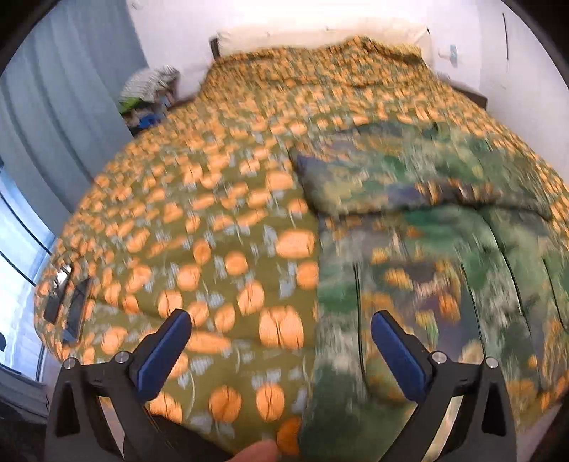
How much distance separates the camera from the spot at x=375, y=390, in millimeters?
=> The camera is 117 millimeters from the spot at x=375, y=390.
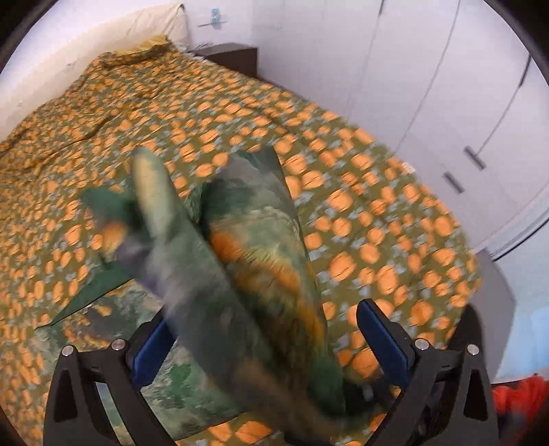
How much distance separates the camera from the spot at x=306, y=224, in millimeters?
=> The camera is 377 millimeters from the spot at x=306, y=224.
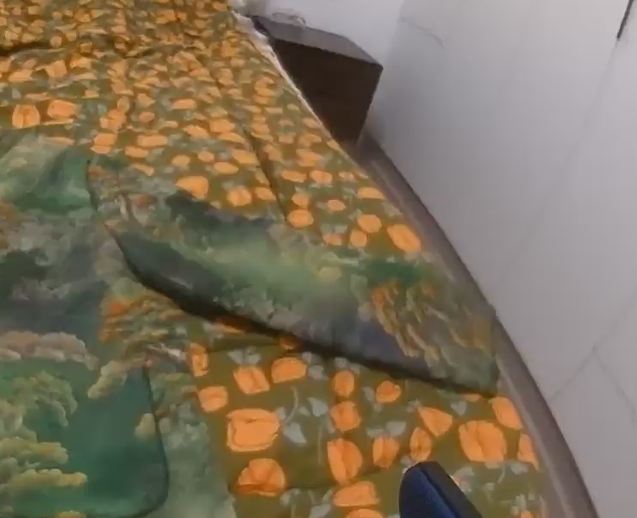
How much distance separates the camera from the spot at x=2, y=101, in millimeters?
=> The camera is 761 millimeters from the spot at x=2, y=101.
